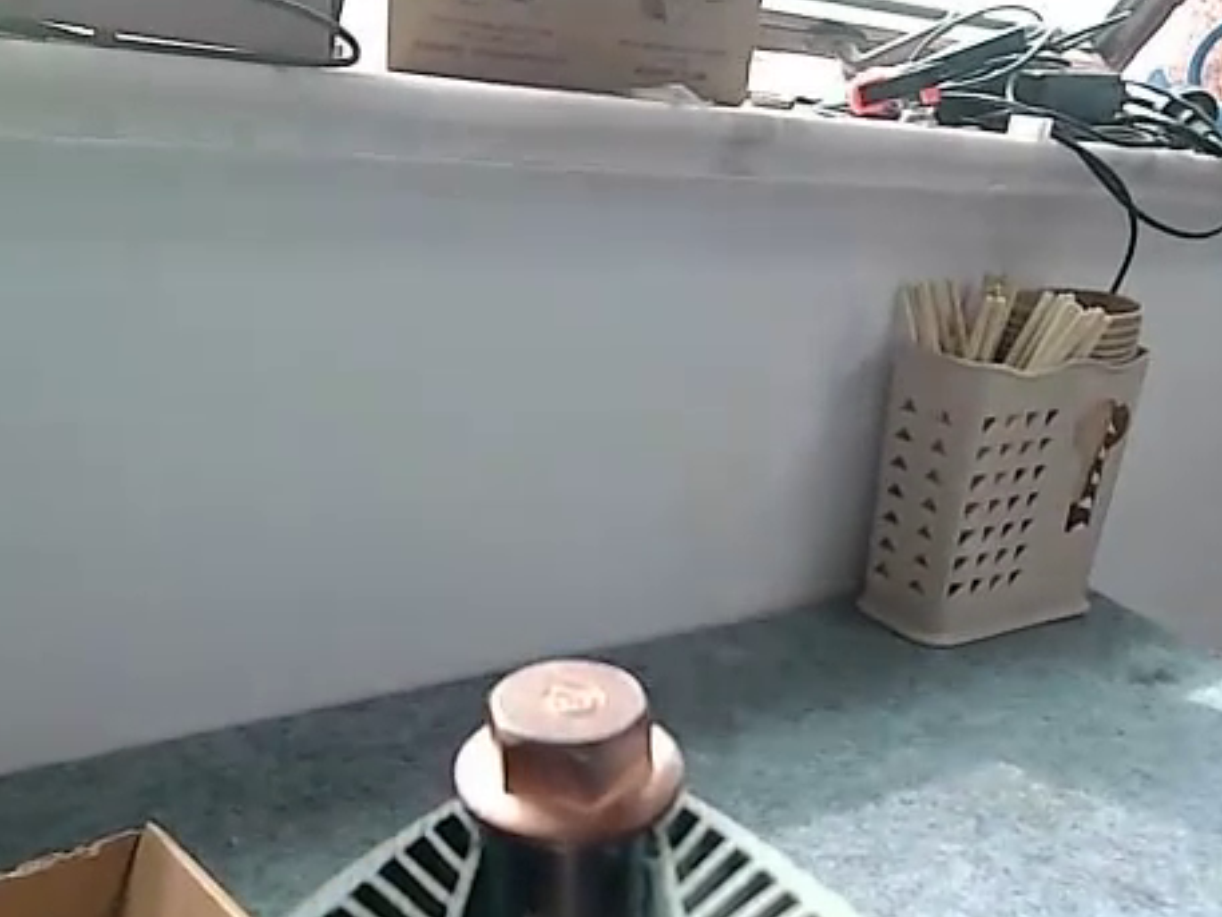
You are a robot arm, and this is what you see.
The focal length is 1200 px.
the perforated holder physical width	14 centimetres
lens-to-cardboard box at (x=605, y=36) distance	52 centimetres
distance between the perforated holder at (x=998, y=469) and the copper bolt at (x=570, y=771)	58 centimetres
